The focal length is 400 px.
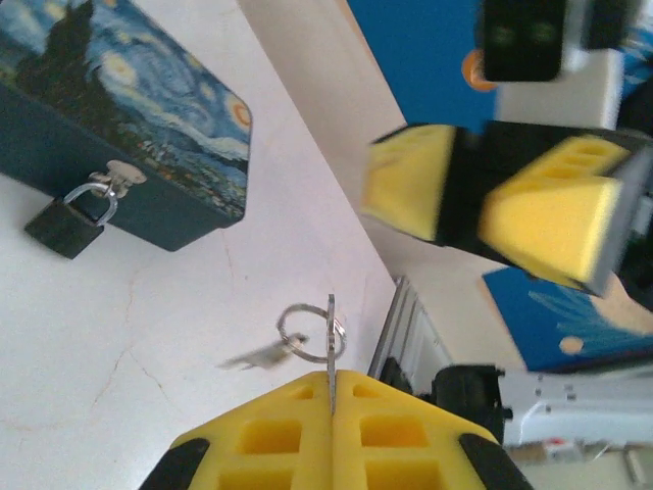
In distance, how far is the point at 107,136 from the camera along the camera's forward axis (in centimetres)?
22.4

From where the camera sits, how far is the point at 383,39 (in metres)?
0.602

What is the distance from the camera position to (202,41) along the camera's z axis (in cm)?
46.9

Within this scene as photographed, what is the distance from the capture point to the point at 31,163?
23.3 centimetres

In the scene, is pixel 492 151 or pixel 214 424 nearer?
pixel 214 424

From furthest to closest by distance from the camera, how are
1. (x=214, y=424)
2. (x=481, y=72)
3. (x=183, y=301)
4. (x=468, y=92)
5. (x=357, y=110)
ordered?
(x=357, y=110)
(x=468, y=92)
(x=183, y=301)
(x=481, y=72)
(x=214, y=424)

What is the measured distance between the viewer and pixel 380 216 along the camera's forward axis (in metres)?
0.175

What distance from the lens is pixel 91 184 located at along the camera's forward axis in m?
0.241

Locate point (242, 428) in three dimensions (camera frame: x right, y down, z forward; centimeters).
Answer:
(-1.4, 3.1, 6.8)

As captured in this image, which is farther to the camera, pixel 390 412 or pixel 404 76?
pixel 404 76

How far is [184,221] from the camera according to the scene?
287mm

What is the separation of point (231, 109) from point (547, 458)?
28.85 inches

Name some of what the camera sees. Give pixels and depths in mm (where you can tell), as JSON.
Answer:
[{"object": "swirl-painted tin box", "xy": [154, 134], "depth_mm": 253}, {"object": "wire ring", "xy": [304, 338]}, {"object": "padlock", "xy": [64, 228], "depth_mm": 240}]

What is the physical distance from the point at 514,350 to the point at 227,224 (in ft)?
2.185

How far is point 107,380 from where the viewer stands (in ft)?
0.822

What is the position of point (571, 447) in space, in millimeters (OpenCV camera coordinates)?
(397, 330, 644)

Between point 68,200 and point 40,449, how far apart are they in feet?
0.453

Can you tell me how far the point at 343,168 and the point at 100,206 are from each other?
0.493m
